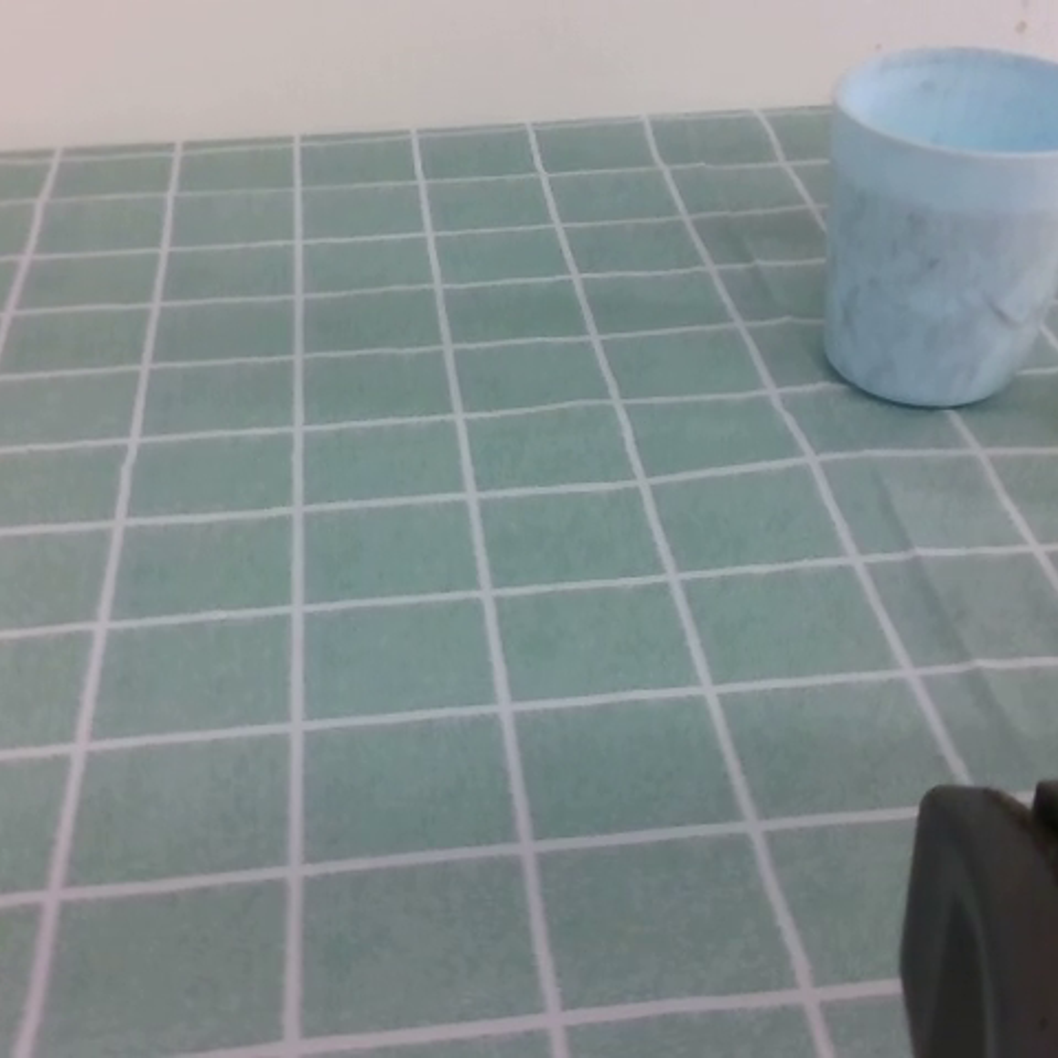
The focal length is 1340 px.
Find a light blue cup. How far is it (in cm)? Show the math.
Position in the image: (966, 219)
Edge pixels: (864, 391), (1006, 54)
Apparent size = √((1006 − 864)² + (391 − 54)²) = 366 px
Physical size ≈ 10.6 cm
Distance = focal length × physical size / apparent size = 1340 × 10.6 / 366 = 38.8 cm
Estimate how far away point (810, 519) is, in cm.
36.6
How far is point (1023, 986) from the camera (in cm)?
8.1
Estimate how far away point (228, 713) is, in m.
0.311
